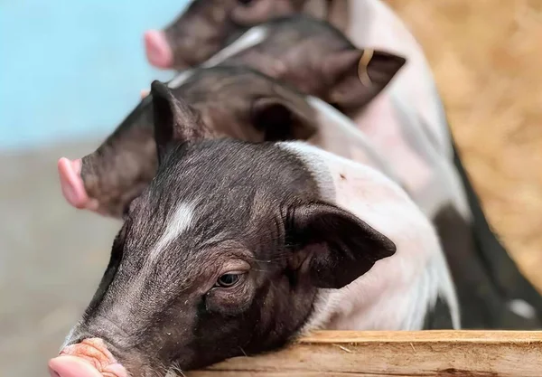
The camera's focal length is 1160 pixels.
viewer distance to the yellow ear tag at column 364, row 66: 4.3 feet.
